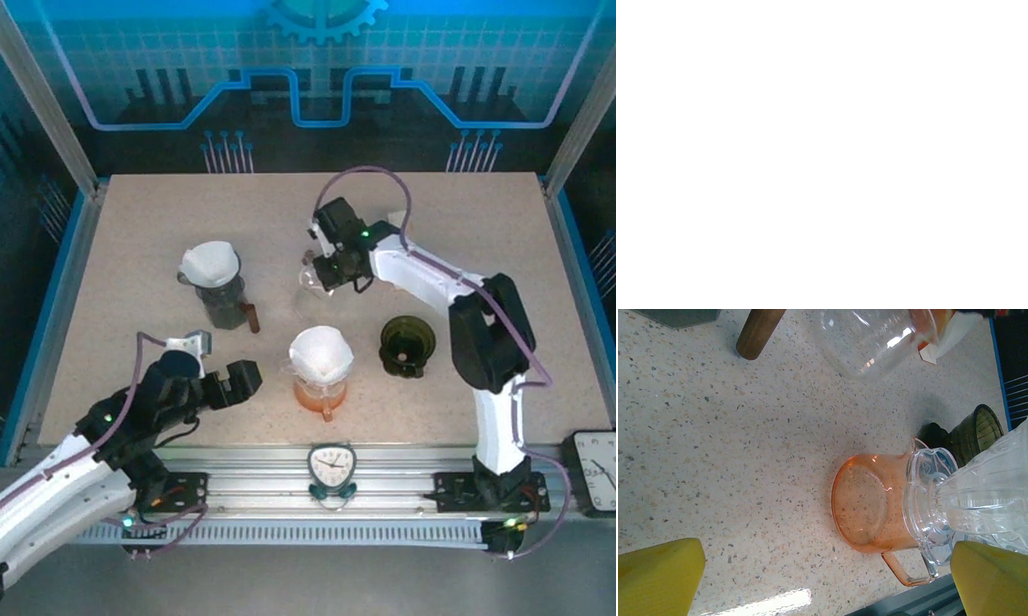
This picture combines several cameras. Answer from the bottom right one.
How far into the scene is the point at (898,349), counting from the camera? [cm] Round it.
38
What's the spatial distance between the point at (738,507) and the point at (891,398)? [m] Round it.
0.25
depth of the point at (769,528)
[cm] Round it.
21
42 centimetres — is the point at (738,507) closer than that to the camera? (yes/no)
Yes.
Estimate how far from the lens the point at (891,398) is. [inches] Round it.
14
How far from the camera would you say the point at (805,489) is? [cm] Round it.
24
